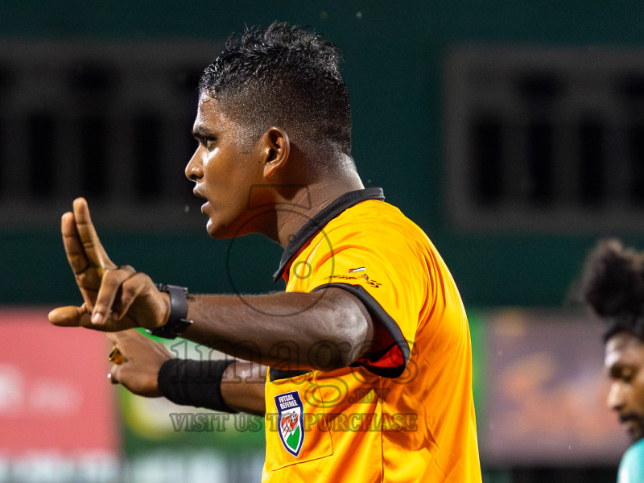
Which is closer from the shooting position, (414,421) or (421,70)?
(414,421)

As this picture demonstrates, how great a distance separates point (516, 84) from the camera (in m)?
31.0

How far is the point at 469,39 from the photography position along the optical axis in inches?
1221

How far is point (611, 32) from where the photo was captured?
31371 millimetres

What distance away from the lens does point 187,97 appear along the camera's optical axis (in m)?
30.7

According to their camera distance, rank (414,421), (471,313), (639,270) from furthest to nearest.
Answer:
(471,313) → (639,270) → (414,421)

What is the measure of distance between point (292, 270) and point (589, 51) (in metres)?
25.5

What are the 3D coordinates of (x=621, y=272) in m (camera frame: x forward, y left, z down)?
(9.41, -0.87, 0.09)

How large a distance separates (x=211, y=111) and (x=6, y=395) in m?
19.8

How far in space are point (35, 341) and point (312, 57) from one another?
20.2 m

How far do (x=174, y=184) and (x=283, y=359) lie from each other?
2476cm

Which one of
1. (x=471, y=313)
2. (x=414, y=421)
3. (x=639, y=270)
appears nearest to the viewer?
(x=414, y=421)

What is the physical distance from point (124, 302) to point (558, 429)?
21617mm

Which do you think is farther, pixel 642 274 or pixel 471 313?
pixel 471 313

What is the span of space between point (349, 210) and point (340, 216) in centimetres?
2

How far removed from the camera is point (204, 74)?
642cm

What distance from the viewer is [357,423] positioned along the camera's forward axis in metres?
5.83

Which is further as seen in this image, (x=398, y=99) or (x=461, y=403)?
(x=398, y=99)

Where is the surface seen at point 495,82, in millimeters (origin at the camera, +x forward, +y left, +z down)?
(30991, -1659, -1520)

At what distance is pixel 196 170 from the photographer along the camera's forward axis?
6229 mm

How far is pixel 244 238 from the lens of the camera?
29408 millimetres

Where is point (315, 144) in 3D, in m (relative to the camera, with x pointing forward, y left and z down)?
(6.15, 0.01, -0.18)

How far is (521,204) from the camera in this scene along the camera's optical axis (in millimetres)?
30281
